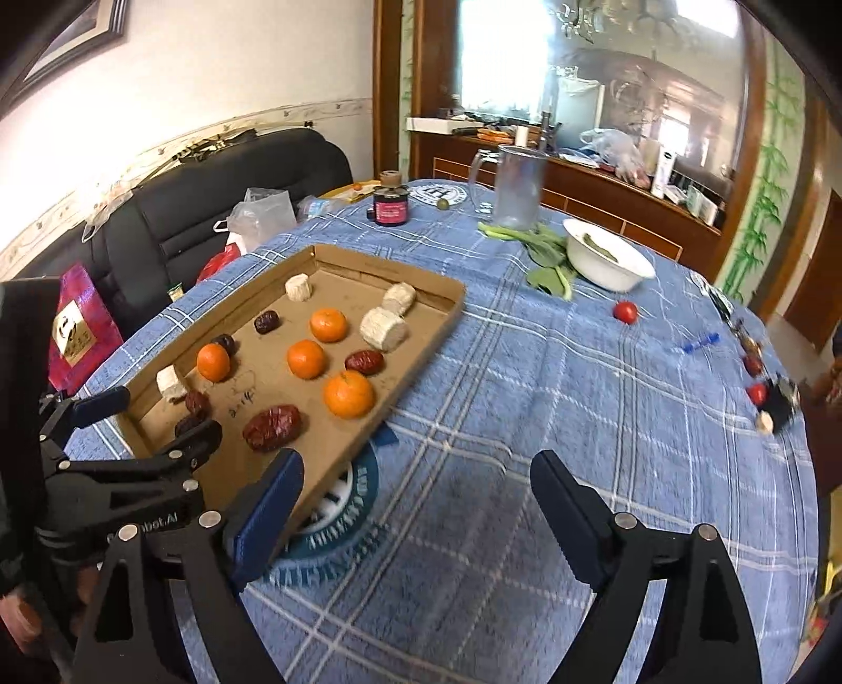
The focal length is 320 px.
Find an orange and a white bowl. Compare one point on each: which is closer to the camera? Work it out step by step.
Orange: pixel (349, 393), depth ~ 22.2 cm
White bowl: pixel (630, 271), depth ~ 33.3 cm
Compare the depths: 22.2 < 33.3
Closer to the camera: orange
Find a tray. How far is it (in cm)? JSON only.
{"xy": [349, 281], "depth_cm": 37.1}
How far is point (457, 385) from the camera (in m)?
0.267
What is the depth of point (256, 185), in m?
0.967
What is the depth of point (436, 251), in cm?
43.2
